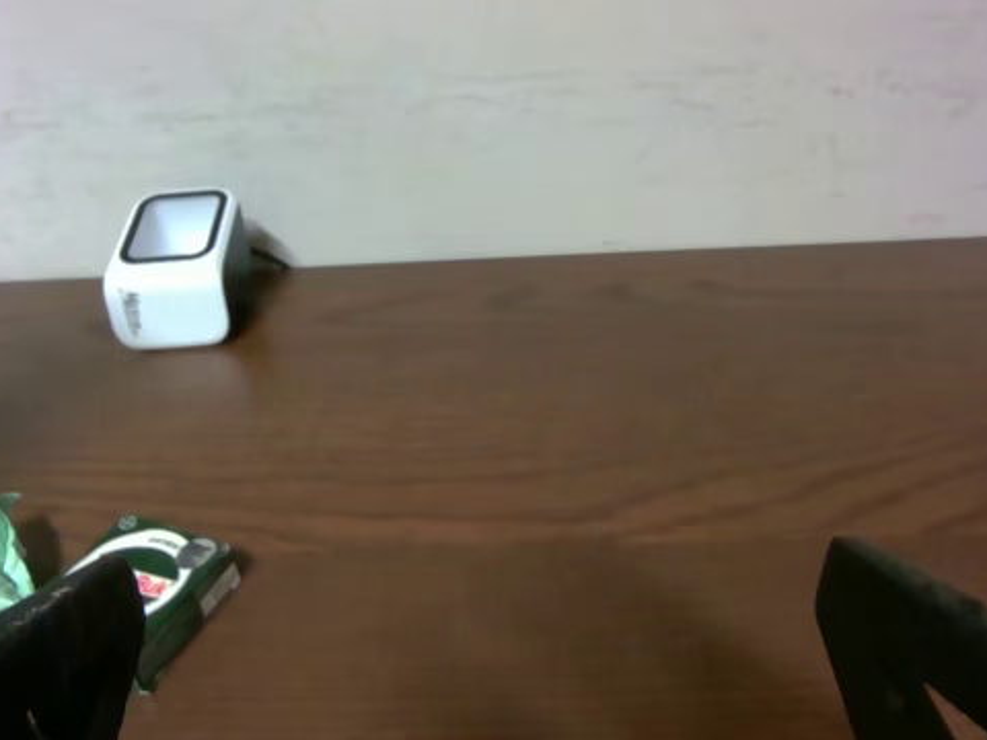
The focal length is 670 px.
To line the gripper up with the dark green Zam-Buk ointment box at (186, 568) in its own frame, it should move 12.0cm left and 12.5cm down.
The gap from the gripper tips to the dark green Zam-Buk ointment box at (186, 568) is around 22.9cm.
